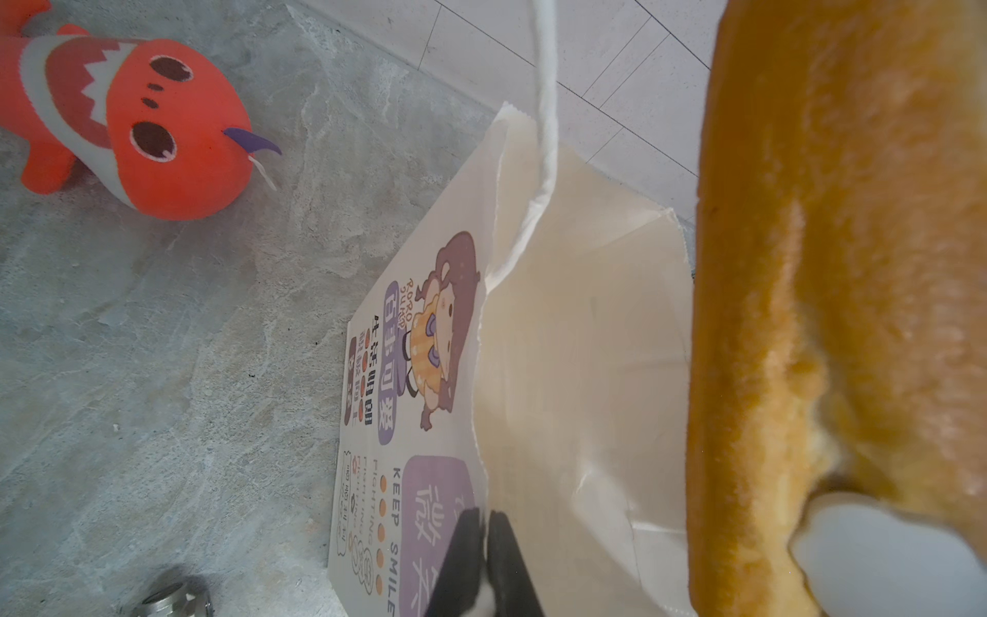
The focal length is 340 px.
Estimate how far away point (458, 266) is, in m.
0.131
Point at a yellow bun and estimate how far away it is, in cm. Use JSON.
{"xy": [872, 215], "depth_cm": 6.8}
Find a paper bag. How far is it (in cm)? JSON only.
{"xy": [474, 438], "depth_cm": 10.3}
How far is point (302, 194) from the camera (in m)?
0.367
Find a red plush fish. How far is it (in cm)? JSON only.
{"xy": [131, 106], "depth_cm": 22.8}
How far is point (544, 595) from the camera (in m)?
0.199
